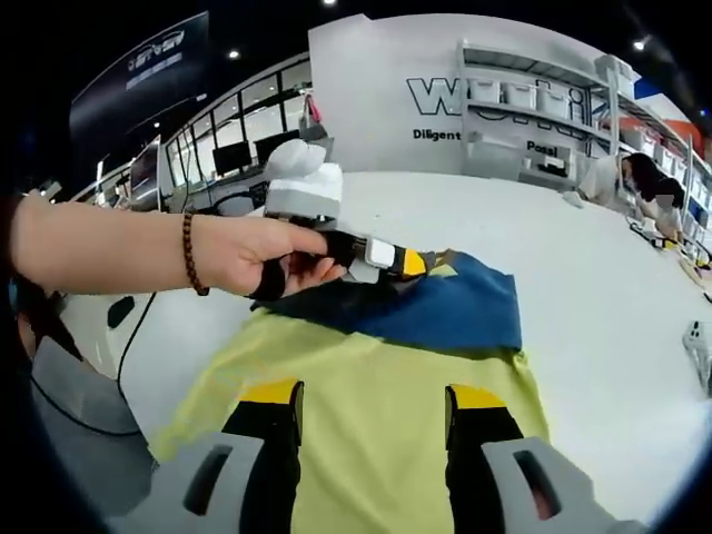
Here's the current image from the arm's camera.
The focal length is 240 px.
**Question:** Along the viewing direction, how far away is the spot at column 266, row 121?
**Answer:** 310.4 centimetres.

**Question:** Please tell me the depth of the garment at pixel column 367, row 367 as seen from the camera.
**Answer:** 21.2 centimetres.

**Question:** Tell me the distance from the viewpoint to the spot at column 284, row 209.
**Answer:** 17.4 centimetres.

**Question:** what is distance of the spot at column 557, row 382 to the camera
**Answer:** 16.0 centimetres.

